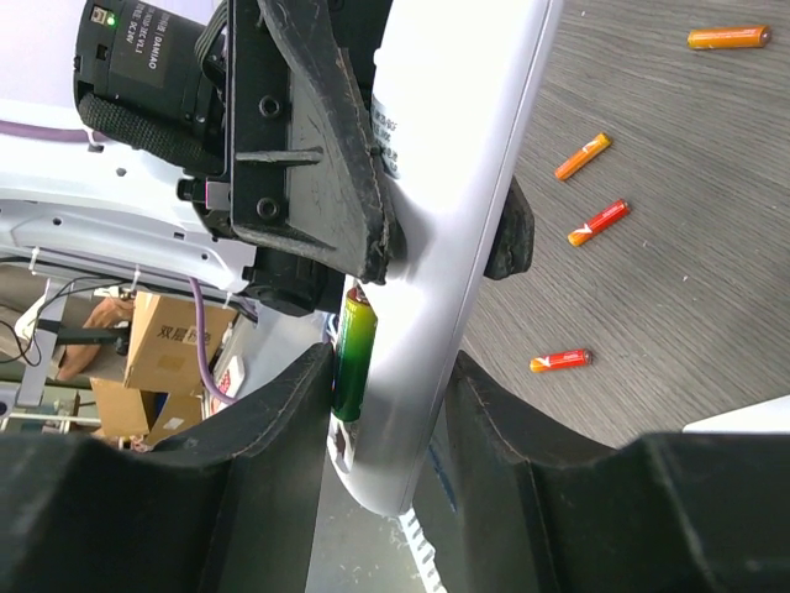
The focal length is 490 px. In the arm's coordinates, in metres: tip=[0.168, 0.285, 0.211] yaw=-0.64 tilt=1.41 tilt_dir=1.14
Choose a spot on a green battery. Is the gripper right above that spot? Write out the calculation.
Green battery: at (358, 320)
Spot straight below the gripper: (687, 423)
Error right in the image ≈ 0.019 m, ignoring height (the point only appears left of the landing spot because of the viewpoint)
Error up in the image ≈ -0.001 m
Image right, in the arm's axes = (cos(yaw), sin(yaw)) = (cos(-0.64), sin(-0.64)) = (0.802, -0.597)
Image up, in the arm's axes = (-sin(yaw), cos(yaw)) = (0.597, 0.802)
Move = error right × image right + error up × image up = 0.019 × (0.802, -0.597) + (-0.001) × (0.597, 0.802) = (0.015, -0.012) m
New position = tip + move = (0.168, 0.285) + (0.015, -0.012) = (0.183, 0.273) m
Distance to move = √(0.015² + (-0.012)²) = 0.019 m
Lined up (within 0.02 m)? 0.019 < 0.02, so yes
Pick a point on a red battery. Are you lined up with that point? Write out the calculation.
Red battery: at (569, 358)
Spot straight below the gripper: (687, 423)
Error right in the image ≈ -0.059 m
Error up in the image ≈ 0.049 m
Image right, in the arm's axes = (cos(yaw), sin(yaw)) = (cos(-0.64), sin(-0.64)) = (0.802, -0.597)
Image up, in the arm's axes = (-sin(yaw), cos(yaw)) = (0.597, 0.802)
Move = error right × image right + error up × image up = -0.059 × (0.802, -0.597) + 0.049 × (0.597, 0.802) = (-0.018, 0.075) m
New position = tip + move = (0.168, 0.285) + (-0.018, 0.075) = (0.150, 0.360) m
Distance to move = √((-0.018)² + 0.075²) = 0.077 m
Lined up (within 0.02 m)? 0.077 ≥ 0.02, so no
